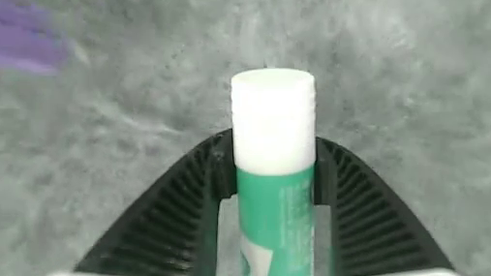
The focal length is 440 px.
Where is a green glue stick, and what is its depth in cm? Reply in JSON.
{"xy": [271, 133], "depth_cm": 11.2}
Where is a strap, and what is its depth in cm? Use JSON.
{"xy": [18, 37], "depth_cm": 14.0}
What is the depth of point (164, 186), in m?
0.101
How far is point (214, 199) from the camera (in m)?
0.106
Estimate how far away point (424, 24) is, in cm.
15.7
